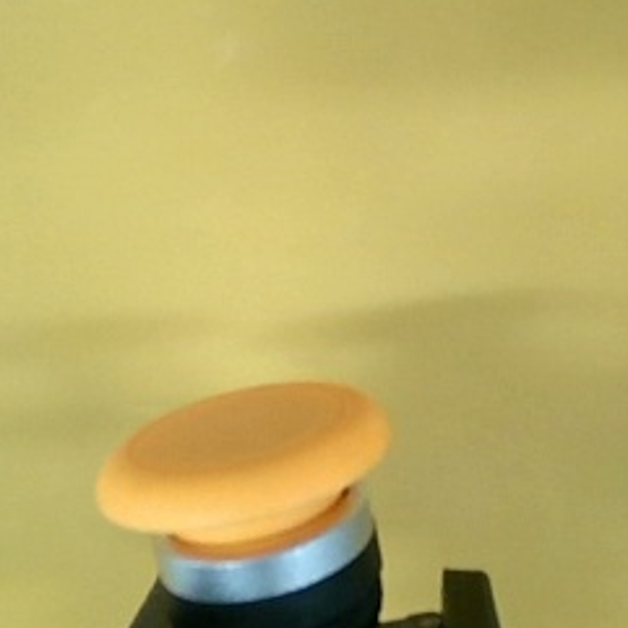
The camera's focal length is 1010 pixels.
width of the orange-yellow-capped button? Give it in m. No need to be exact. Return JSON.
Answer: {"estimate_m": 0.04}
